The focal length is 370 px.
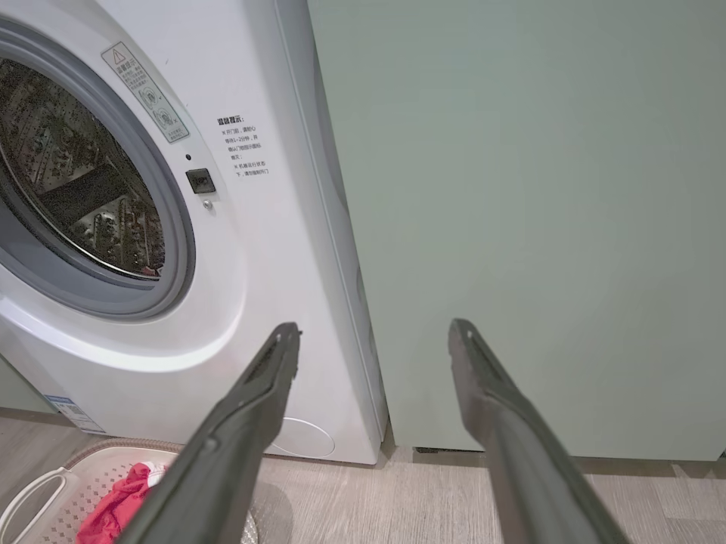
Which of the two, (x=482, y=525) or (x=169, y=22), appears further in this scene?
(x=482, y=525)

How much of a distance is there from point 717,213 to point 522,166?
0.157m

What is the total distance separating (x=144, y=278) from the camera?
53.8cm

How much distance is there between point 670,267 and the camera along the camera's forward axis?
30.1 cm

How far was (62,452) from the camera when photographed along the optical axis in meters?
0.746

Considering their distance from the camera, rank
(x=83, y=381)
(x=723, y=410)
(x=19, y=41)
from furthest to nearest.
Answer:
(x=83, y=381) → (x=723, y=410) → (x=19, y=41)

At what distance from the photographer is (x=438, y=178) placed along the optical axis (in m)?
0.290

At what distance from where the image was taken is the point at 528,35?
0.225 meters

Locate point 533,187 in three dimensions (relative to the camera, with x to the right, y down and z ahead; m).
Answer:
(0.132, -0.065, 0.281)

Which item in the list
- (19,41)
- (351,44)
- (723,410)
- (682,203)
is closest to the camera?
(351,44)

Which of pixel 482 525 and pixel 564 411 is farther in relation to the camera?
pixel 482 525

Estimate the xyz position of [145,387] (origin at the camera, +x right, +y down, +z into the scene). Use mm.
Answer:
(-329, 176, 555)

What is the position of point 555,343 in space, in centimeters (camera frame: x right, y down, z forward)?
(19.7, 7.4, 36.9)

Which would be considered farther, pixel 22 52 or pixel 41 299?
pixel 41 299

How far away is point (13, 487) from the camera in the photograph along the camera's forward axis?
698 mm

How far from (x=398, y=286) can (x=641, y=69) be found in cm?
24.5

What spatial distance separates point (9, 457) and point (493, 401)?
1113 millimetres

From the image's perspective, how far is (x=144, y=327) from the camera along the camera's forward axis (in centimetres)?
50.4

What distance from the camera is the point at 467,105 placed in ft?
0.837

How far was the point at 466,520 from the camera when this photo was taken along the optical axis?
0.513 meters

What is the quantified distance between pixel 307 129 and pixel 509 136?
0.154 m

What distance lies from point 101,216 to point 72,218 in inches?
1.95

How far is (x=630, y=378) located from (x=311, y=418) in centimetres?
39.7
